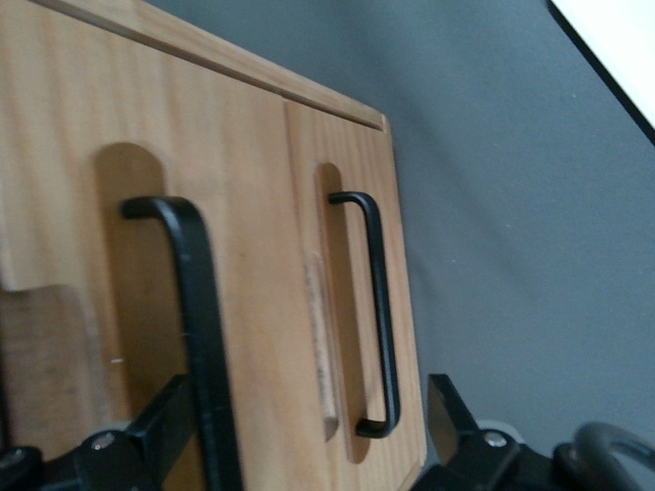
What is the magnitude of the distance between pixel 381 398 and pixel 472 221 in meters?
0.17

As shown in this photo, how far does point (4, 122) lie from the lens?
0.12m

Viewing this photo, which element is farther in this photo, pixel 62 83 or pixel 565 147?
pixel 565 147

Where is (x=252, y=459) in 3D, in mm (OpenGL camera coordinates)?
(-38, -101, -185)

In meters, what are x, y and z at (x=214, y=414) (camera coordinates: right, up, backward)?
(-0.040, -0.057, -0.132)

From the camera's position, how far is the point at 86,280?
13.3 cm

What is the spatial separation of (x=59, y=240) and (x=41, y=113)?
42mm

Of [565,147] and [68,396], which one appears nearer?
[68,396]

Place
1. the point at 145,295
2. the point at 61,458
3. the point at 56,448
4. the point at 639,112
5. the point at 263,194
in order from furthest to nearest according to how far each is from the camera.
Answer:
the point at 639,112 > the point at 263,194 > the point at 145,295 > the point at 56,448 > the point at 61,458

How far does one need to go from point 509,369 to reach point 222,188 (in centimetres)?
28.8

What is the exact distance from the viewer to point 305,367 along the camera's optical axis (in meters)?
0.23

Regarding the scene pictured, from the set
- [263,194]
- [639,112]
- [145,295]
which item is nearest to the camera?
[145,295]

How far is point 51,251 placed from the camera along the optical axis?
0.12m

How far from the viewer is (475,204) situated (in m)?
0.34

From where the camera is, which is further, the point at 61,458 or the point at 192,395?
the point at 192,395

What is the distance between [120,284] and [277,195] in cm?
10.2

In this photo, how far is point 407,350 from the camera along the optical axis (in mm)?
357

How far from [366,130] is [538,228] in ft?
0.53

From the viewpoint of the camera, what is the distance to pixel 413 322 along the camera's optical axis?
0.38m

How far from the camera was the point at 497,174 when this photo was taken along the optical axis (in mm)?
327

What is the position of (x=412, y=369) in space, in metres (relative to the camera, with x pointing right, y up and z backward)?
(0.074, -0.114, -0.363)

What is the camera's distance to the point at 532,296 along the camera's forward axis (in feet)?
1.06
